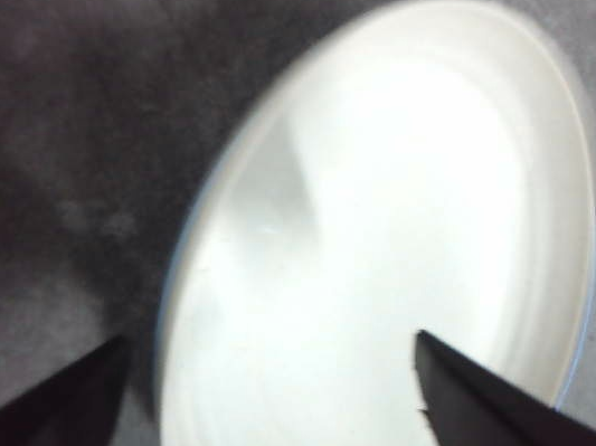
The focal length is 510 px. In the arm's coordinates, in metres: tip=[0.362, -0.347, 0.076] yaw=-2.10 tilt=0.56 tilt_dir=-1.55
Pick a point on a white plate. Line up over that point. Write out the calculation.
White plate: at (388, 235)
Spot straight below the gripper: (227, 318)
Error right in the picture ≈ 0.065 m
Error up in the picture ≈ 0.021 m
Picture right, in the arm's axes = (cos(yaw), sin(yaw)) = (cos(-2.10), sin(-2.10)) = (-0.505, -0.863)
Picture up, in the arm's axes = (-sin(yaw), cos(yaw)) = (0.863, -0.505)
Move = error right × picture right + error up × picture up = 0.065 × (-0.505, -0.863) + 0.021 × (0.863, -0.505) = (-0.015, -0.067) m
New position = tip + move = (0.362, -0.347) + (-0.015, -0.067) = (0.347, -0.414) m
Length of the move = √((-0.015)² + (-0.067)²) = 0.069 m
Already lined up (within 0.02 m)? 0.069 ≥ 0.02, so no
